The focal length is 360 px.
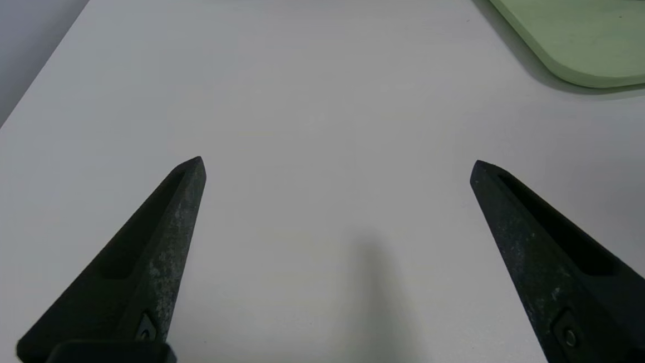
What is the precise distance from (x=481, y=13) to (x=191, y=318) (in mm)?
310

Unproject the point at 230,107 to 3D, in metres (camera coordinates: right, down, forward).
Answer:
(-0.067, -0.053, 0.257)

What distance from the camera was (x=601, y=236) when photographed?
174 mm

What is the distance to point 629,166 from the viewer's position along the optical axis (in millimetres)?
196

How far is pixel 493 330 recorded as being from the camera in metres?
0.154

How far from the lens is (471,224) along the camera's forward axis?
0.184 meters

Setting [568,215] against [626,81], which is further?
[626,81]

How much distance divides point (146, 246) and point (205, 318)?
102 millimetres

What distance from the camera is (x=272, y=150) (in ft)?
0.749

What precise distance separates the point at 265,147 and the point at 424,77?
123 millimetres

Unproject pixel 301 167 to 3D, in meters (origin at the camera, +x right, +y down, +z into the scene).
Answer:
(-0.013, -0.009, 0.217)

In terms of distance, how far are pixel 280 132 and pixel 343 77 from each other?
68mm

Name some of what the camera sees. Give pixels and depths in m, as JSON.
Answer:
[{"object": "green tray", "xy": [582, 44], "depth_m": 0.258}]

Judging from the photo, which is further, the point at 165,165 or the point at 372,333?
the point at 165,165

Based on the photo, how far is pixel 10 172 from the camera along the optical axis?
24.0 centimetres

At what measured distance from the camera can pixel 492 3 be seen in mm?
309

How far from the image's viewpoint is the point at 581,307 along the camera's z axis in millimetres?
74

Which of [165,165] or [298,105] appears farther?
[298,105]
